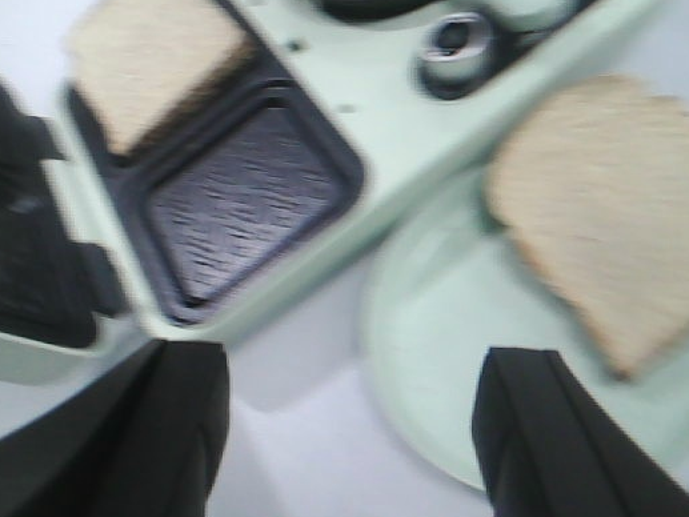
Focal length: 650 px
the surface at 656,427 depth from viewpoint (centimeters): 30.5
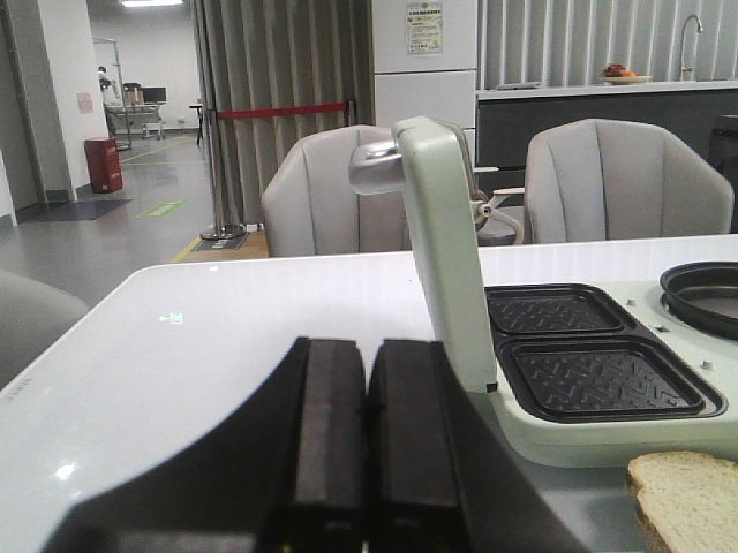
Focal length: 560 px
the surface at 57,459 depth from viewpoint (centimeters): 45.4
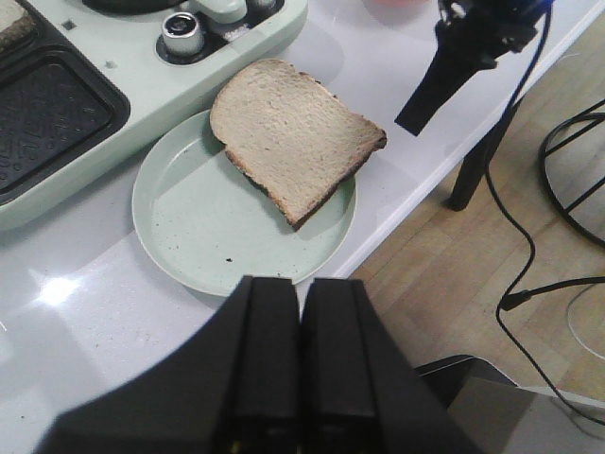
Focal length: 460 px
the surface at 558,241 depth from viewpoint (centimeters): 123.3
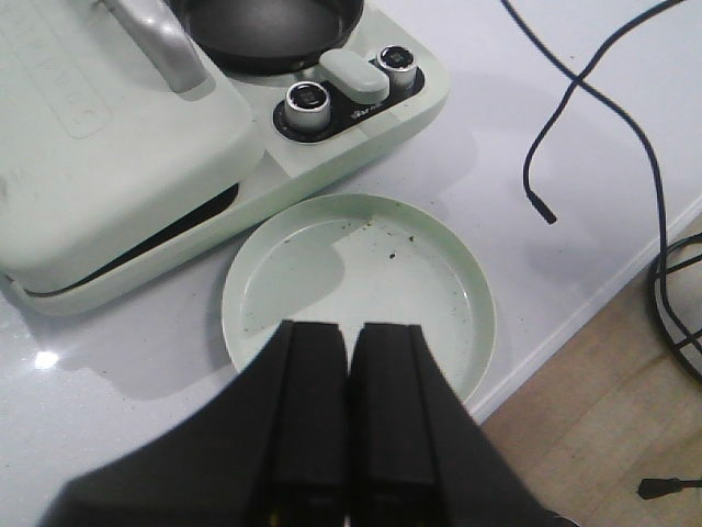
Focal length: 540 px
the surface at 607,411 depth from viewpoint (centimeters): 115.6
